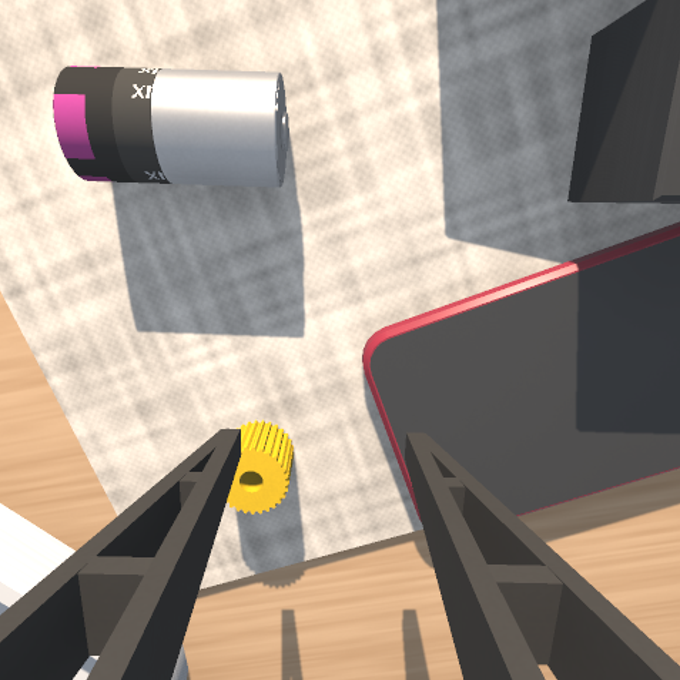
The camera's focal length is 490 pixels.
Question: How much distance separates the camera from the gear @ [265, 459]?
Options: 6.4 centimeters | 30.4 centimeters | 13.9 centimeters
Answer: 13.9 centimeters

Question: Using depth, how far is the phone @ [569, 371] from the cube @ [656, 100]?
Options: 3.3 centimeters | 7.1 centimeters
Answer: 7.1 centimeters

Question: In this picture, how far from the camera is the phone @ [569, 371]?
Options: 29.4 centimeters | 14.4 centimeters
Answer: 14.4 centimeters

Question: Is the distance from the camera to pixel [181, 421] greater than the distance to the battery @ [173, 126]?
Options: No | Yes
Answer: Yes

Question: What's the range from the camera to pixel [318, 398]?
Options: 29.6 centimeters | 15.4 centimeters | 56.8 centimeters
Answer: 15.4 centimeters

Question: Is the cube @ [656, 100] more remote from the camera than pixel [650, 392]?
Options: Yes | No
Answer: No

